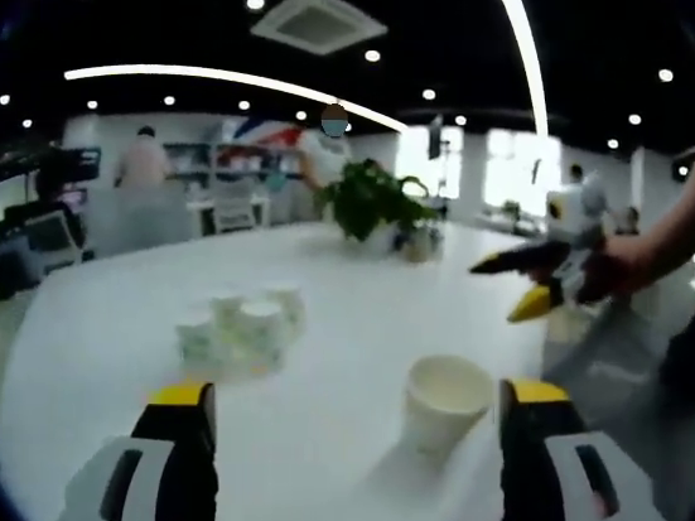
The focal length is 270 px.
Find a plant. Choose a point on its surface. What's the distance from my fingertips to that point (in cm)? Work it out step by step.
Where the fingertips would meet: at (345, 373), depth: about 12.4 cm
Plant: at (366, 198), depth: about 76.9 cm
Ahead = object depth - fingertip depth = 76.9 - 12.4 = 64.5 cm
Right of the fingertips: about 4.8 cm
Down from the fingertips: about -25.8 cm
Distance = sqrt(ahead^2 + right^2 + down^2) = sqrt(64.5^2 + 4.8^2 + (-25.8)^2) = 69.6 cm
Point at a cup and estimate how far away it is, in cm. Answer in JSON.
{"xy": [450, 394], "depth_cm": 18.9}
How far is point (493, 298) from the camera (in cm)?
59.8
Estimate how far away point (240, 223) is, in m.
2.769
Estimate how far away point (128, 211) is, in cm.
76.4
